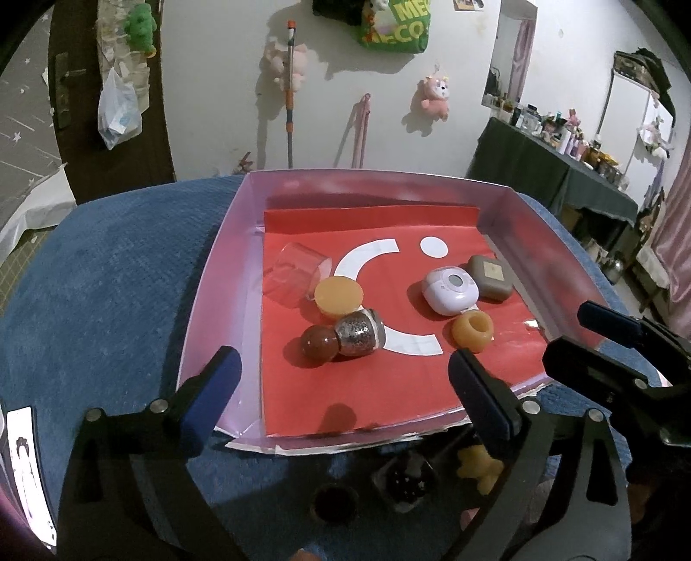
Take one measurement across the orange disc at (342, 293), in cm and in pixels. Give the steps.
True size ≈ 3.8 cm
Opposite edges: (316, 305), (360, 286)
Size in the image = √((360 − 316)² + (305 − 286)²) = 48 px
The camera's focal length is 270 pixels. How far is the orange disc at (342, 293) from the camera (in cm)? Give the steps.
Distance from the camera = focal length × true size / size in the image = 270 × 3.8 / 48 = 21.4 cm
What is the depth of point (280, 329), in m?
0.195
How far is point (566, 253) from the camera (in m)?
0.202
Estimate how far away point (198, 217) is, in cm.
28.9
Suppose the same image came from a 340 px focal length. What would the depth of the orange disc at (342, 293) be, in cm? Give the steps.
Distance from the camera = focal length × true size / size in the image = 340 × 3.8 / 48 = 26.9 cm
